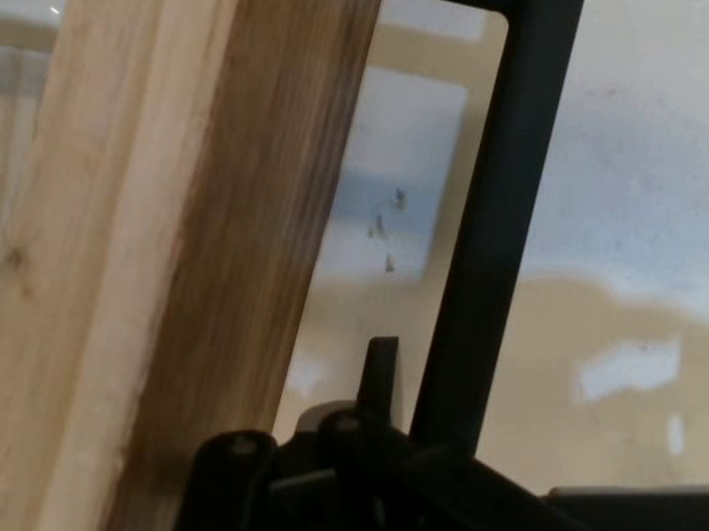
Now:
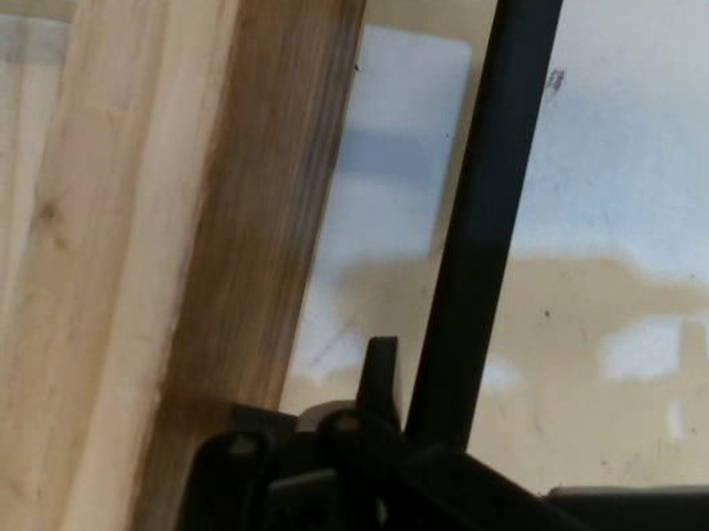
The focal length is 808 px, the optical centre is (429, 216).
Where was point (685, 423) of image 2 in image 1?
out of view
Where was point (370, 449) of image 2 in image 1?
on the gripper
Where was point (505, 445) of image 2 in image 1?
out of view
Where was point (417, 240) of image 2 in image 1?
out of view
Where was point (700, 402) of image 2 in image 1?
out of view
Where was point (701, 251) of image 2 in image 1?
out of view
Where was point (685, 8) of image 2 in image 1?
out of view
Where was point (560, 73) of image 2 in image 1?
out of view
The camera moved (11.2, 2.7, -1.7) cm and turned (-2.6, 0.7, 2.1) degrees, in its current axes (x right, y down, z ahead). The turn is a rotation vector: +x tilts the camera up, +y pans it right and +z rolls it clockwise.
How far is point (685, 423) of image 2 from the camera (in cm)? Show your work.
Same point in image 1: out of view, so can't triangulate
Estimated depth ≈ 24.8 cm
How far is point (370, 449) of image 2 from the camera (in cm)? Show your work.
Same point in image 1: it moves with the camera, so can't triangulate
Estimated depth ≈ 11.8 cm
